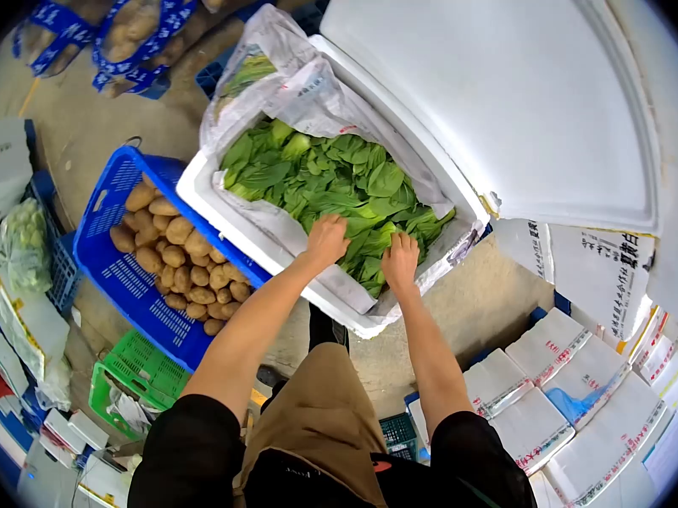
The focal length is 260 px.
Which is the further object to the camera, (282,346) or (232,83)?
(282,346)

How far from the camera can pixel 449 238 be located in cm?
62.9

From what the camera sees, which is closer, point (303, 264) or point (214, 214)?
point (303, 264)

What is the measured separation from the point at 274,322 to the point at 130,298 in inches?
28.75

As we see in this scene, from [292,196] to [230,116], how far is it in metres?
0.255

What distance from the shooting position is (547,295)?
52.14 inches

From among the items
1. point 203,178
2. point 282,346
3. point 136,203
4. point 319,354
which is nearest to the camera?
point 203,178

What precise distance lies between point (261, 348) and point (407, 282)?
314 millimetres

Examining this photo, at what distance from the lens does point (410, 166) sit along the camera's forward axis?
0.571m

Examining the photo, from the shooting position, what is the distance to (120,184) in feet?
1.982

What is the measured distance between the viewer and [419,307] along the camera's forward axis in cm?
46.7

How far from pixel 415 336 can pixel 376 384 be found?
1.079 metres

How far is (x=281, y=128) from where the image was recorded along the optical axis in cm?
56.0

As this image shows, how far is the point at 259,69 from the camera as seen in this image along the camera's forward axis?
15.09 inches

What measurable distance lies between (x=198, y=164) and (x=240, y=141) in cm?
12.0

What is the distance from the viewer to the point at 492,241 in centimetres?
109.7

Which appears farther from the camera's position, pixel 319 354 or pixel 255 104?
pixel 319 354

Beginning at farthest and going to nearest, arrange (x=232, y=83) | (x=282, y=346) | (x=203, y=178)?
1. (x=282, y=346)
2. (x=203, y=178)
3. (x=232, y=83)

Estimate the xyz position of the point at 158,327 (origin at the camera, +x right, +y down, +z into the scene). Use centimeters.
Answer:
(-64.0, 26.0, 73.9)

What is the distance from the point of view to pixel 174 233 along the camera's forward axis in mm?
771

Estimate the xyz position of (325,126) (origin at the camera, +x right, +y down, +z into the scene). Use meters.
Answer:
(-0.029, -0.279, 0.520)

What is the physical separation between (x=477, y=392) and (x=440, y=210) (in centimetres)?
99.3

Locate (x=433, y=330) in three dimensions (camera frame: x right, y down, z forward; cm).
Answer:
(16.5, 13.3, 42.1)
